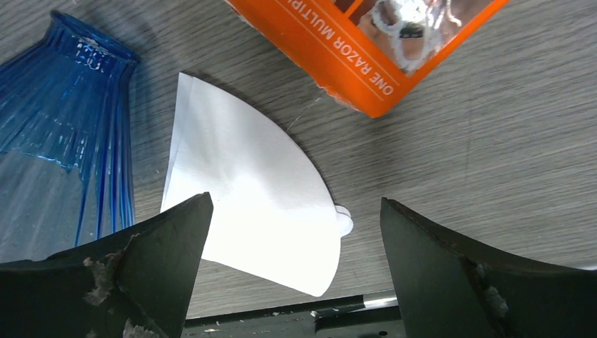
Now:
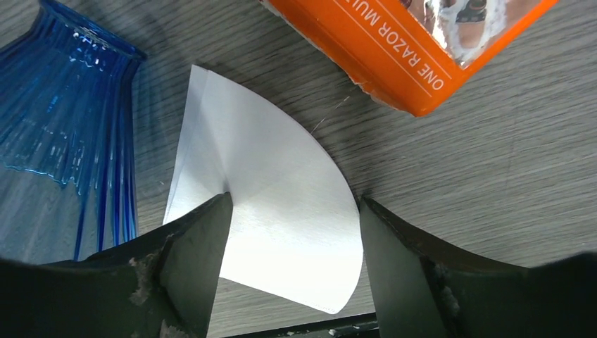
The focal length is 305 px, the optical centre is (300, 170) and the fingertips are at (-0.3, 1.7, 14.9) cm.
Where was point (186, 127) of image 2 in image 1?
[177, 123]
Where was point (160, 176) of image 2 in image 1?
[156, 165]
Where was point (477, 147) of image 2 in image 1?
[437, 145]
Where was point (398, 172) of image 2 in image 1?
[367, 166]
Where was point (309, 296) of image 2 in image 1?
[292, 279]
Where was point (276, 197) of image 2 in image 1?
[257, 188]
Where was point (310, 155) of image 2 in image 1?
[285, 151]
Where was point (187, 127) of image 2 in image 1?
[178, 122]
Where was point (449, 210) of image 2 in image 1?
[415, 202]
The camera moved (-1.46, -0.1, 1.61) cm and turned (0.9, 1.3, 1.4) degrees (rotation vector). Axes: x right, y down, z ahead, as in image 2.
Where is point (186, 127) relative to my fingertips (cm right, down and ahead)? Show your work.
In image 1: (177, 123)
Lens distortion: small
Without the rotation = (177, 123) rotated by (-0.9, -1.3, -1.4) degrees = (168, 131)
Disparity in x = 168 - 186 = -18 px
Pixels from centre = 168 - 300 = -132 px
Depth = (focal length * move right - pixels from centre * move ahead) / disparity = (305 * (-1.46) - (-132) * 1.61) / (-18) = (-445.3 - (-212.52)) / (-18) = -232.78 / (-18) = 12.9 cm
Right of the camera = (x - centre x) * depth / focal length = (186 - 300) * 12.9 / 305 = -4.8 cm
Down from the camera = (y - centre y) * depth / focal length = (127 - 170) * 12.9 / 305 = -1.8 cm
From the fingertips = (right, down, depth) - fingertips = (-4.8, -1.8, 12.9) - (-0.3, 1.7, 14.9) = (-4.5, -3.5, -2.0) cm
Would the fingertips close on that exact spot? no
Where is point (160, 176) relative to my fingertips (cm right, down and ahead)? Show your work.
In image 1: (156, 165)
Lens distortion: small
Without the rotation = (156, 165) rotated by (-0.9, -1.3, -1.4) degrees = (147, 173)
Disparity in x = 147 - 160 = -13 px
Pixels from centre = 147 - 300 = -153 px
Depth = (focal length * move right - pixels from centre * move ahead) / disparity = (305 * (-1.46) - (-153) * 1.61) / (-13) = (-445.3 - (-246.33)) / (-13) = -198.97 / (-13) = 15.3 cm
Right of the camera = (x - centre x) * depth / focal length = (160 - 300) * 15.3 / 305 = -7.0 cm
Down from the camera = (y - centre y) * depth / focal length = (176 - 170) * 15.3 / 305 = 0.3 cm
From the fingertips = (right, down, depth) - fingertips = (-7.0, 0.3, 15.3) - (-0.3, 1.7, 14.9) = (-6.7, -1.4, 0.4) cm
Would the fingertips close on that exact spot? no
